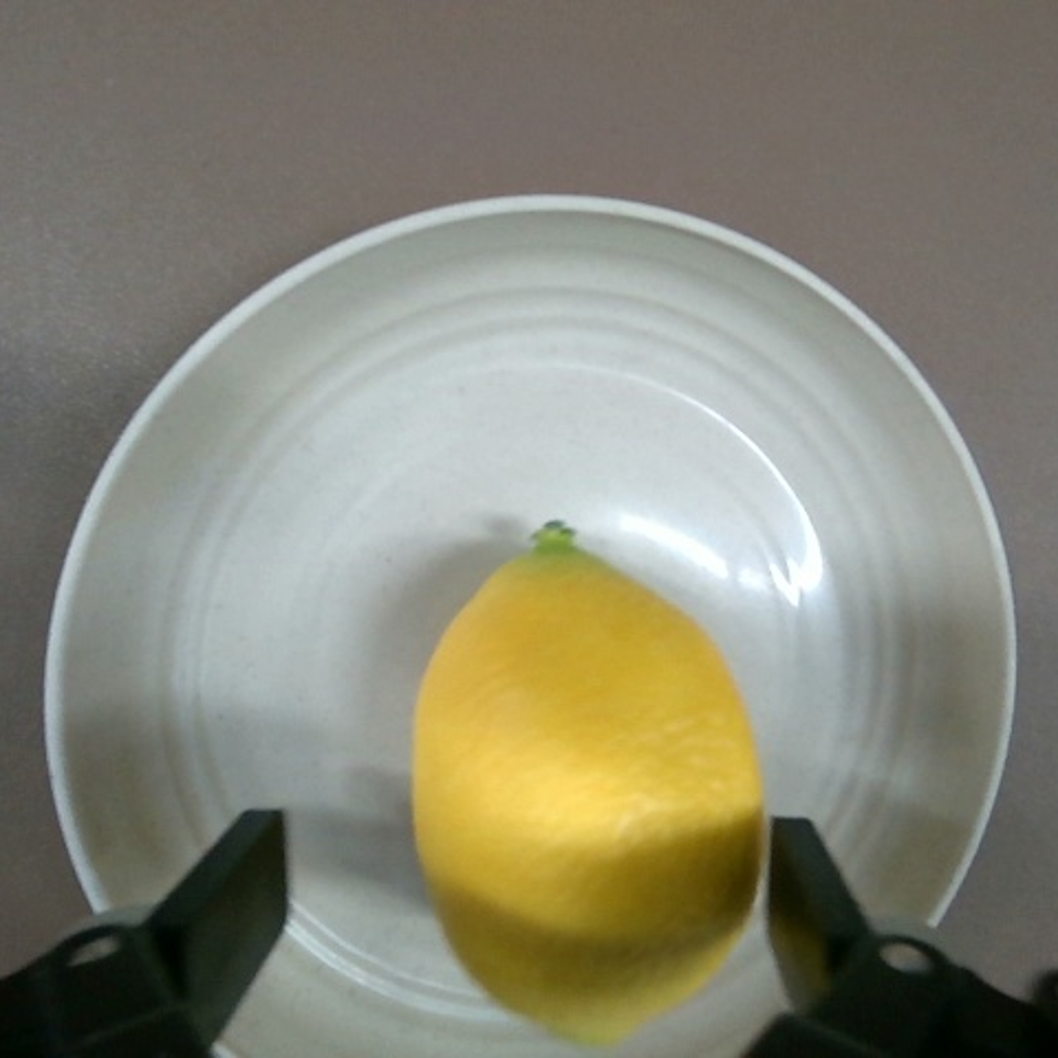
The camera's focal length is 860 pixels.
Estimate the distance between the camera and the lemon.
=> 5.0 inches.
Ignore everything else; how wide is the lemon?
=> 2.7 inches.
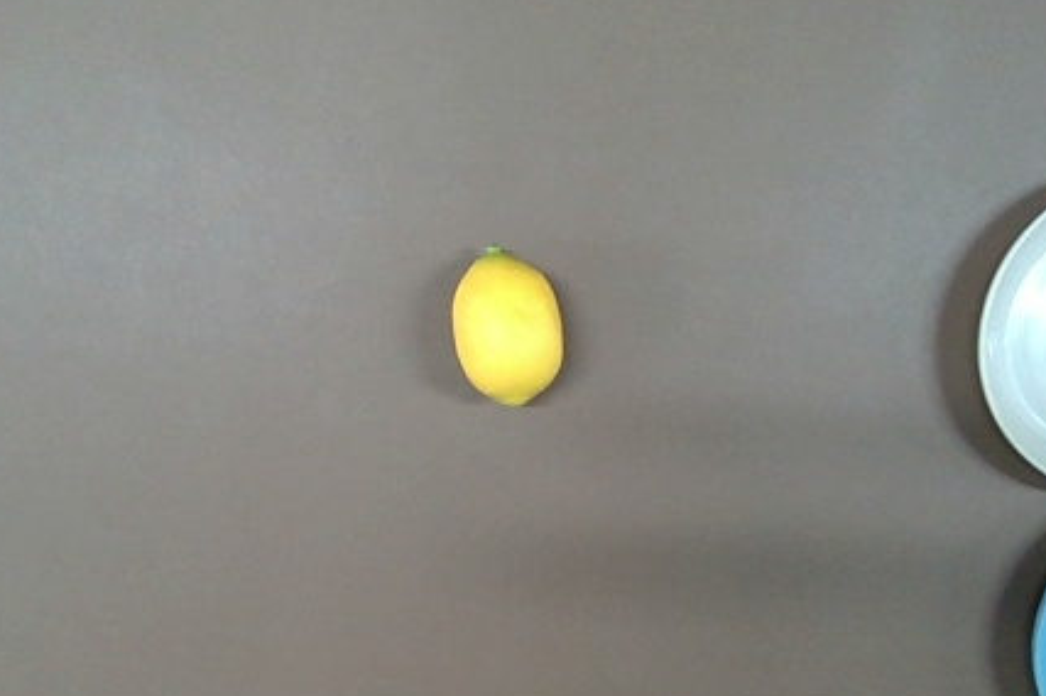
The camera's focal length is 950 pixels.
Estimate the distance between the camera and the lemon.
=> 20.9 inches.
